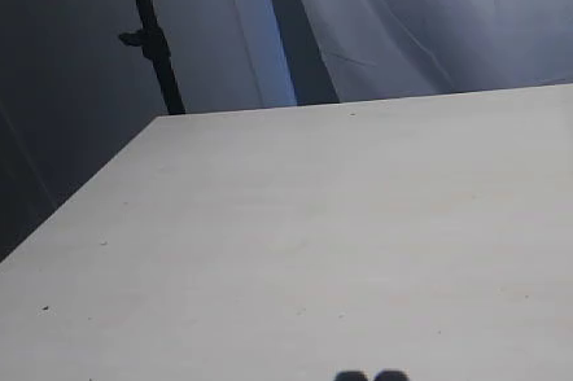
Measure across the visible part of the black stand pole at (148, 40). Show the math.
True size ~ 4.1 cm
Edge pixels: (132, 46), (164, 35)
Size in the image = sqrt((164 - 132)**2 + (46 - 35)**2) = 34 px
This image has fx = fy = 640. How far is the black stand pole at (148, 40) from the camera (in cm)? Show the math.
Distance from the camera = focal length * true size / size in the image = 640 * 4.1 / 34 = 77.2 cm
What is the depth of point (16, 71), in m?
1.109
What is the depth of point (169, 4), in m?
1.087
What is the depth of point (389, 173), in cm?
55.2
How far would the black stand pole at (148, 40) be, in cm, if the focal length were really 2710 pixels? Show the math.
Distance from the camera = focal length * true size / size in the image = 2710 * 4.1 / 34 = 326.8 cm
